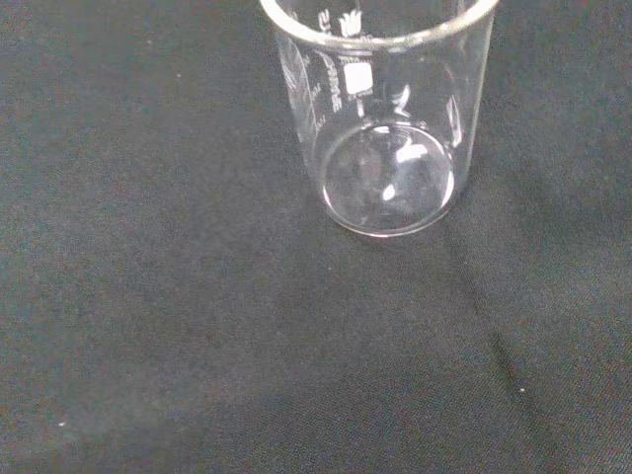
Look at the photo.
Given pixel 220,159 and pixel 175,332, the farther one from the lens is pixel 220,159.
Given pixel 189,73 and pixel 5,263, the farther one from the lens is pixel 189,73.
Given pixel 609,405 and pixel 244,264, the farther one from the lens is pixel 244,264.
